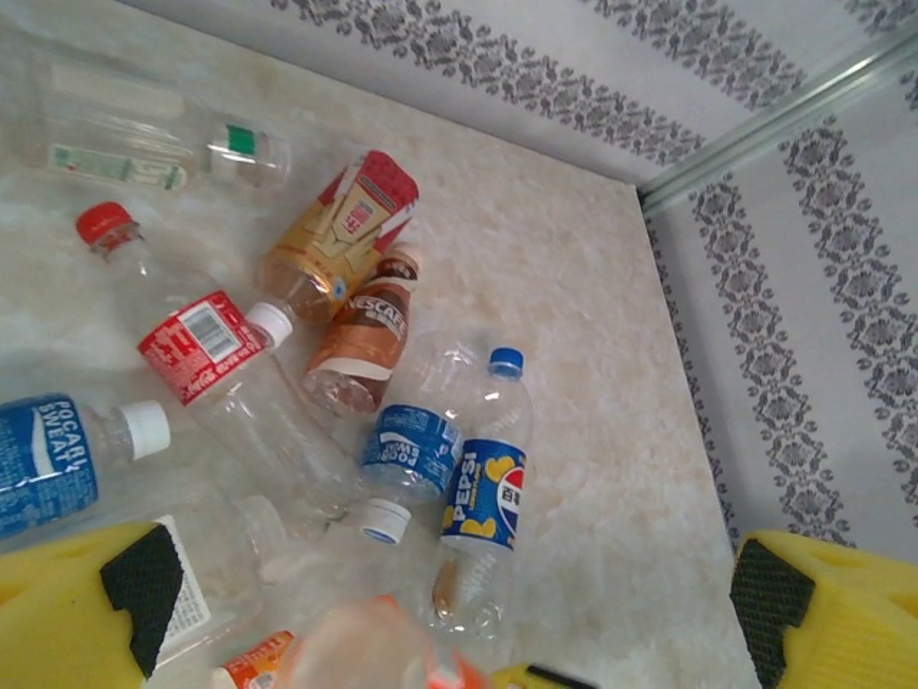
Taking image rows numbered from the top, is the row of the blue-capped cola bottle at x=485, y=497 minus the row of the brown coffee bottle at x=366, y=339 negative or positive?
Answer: positive
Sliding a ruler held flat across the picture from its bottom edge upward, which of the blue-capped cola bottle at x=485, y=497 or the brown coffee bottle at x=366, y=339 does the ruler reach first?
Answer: the blue-capped cola bottle
